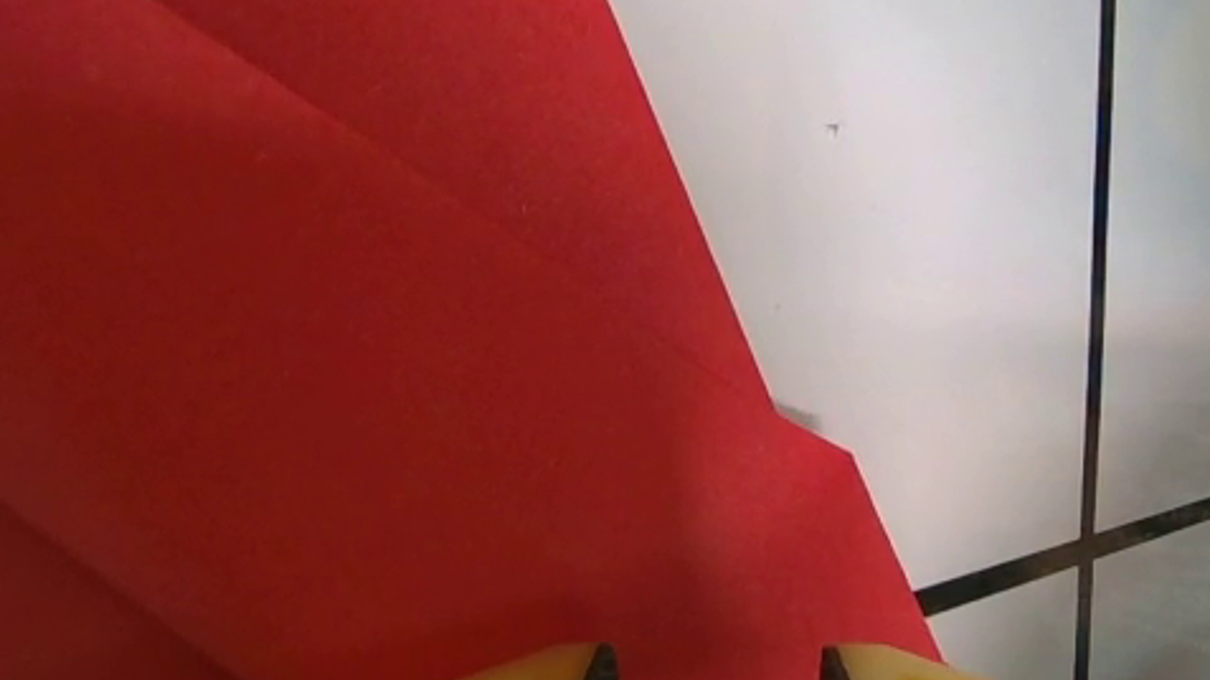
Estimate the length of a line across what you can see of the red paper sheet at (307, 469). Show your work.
Physical size: about 3.8 cm
Edges: (196, 640), (474, 215)
Size in pixels = sqrt((474 - 196)^2 + (640 - 215)^2) = 508 px
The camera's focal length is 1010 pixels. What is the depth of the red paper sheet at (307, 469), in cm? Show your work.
Distance from the camera = focal length * physical size / size in pixels = 1010 * 3.8 / 508 = 7.6 cm
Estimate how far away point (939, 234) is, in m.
0.123
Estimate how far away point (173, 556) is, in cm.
7.0
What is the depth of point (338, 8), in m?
0.077
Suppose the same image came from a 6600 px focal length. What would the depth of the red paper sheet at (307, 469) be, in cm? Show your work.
Distance from the camera = focal length * physical size / size in pixels = 6600 * 3.8 / 508 = 49.4 cm
